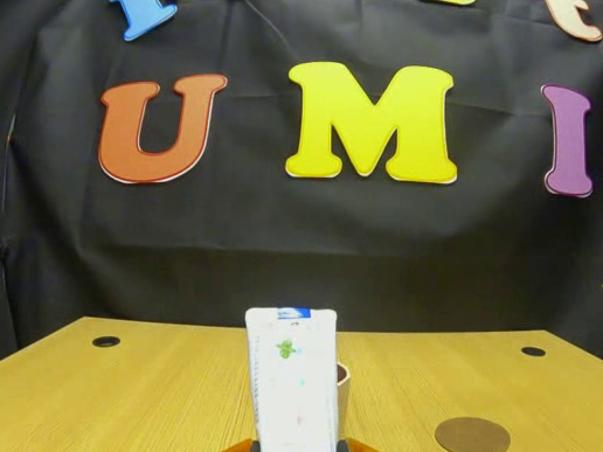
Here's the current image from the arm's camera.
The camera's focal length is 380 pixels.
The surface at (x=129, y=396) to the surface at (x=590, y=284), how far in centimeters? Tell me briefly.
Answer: That's roughly 94.7 centimetres.
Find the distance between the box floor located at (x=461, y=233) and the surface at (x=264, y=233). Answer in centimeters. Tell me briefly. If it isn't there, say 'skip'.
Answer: skip
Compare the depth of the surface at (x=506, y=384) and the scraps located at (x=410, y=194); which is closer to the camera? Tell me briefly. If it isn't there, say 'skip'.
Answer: skip
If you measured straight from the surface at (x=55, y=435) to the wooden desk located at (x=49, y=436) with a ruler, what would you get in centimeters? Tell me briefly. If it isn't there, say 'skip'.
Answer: About 0.8 centimetres.
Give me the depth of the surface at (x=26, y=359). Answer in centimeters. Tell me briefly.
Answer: Close to 47.4 centimetres.
